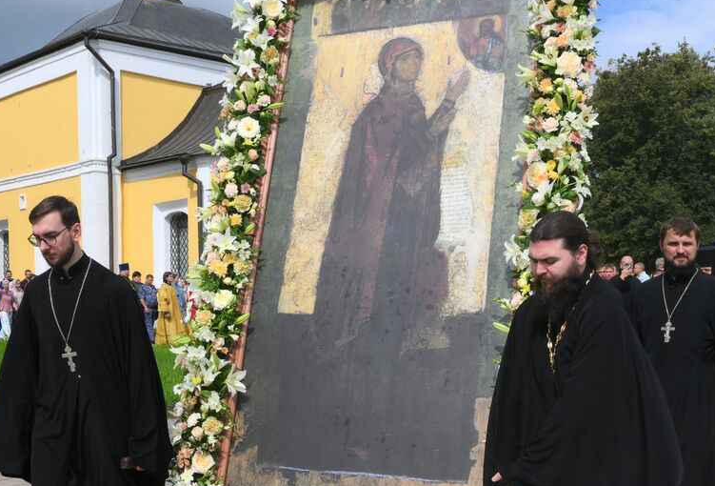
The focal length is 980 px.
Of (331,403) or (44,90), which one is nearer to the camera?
(331,403)

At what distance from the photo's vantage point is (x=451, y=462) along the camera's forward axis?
4552 mm

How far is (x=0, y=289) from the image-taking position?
29865 mm

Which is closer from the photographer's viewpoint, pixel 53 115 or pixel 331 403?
pixel 331 403

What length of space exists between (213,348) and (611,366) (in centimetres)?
245

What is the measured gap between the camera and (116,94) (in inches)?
1300

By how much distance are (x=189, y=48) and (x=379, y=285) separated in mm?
30581

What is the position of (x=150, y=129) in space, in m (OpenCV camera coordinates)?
(-6.89, -3.77, 33.65)

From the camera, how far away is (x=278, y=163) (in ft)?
18.2

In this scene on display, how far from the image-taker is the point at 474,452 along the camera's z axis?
4.52 meters

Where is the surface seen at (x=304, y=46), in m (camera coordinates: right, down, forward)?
(-0.29, -1.10, 5.63)

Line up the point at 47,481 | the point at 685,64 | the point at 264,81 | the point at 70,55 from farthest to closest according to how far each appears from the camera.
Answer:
the point at 685,64 → the point at 70,55 → the point at 264,81 → the point at 47,481

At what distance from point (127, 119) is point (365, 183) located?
29198mm

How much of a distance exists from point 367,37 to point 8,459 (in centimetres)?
285

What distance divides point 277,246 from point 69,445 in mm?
1500

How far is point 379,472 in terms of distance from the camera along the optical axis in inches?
185

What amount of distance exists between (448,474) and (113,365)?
5.77 ft

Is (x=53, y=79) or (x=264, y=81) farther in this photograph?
(x=53, y=79)

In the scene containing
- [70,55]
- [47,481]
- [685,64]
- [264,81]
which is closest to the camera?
[47,481]

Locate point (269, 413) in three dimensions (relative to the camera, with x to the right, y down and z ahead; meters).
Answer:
(-0.46, 0.89, 5.11)

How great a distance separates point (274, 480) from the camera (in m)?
4.99

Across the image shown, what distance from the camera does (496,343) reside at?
4.62 m

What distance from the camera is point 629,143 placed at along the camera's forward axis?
146ft
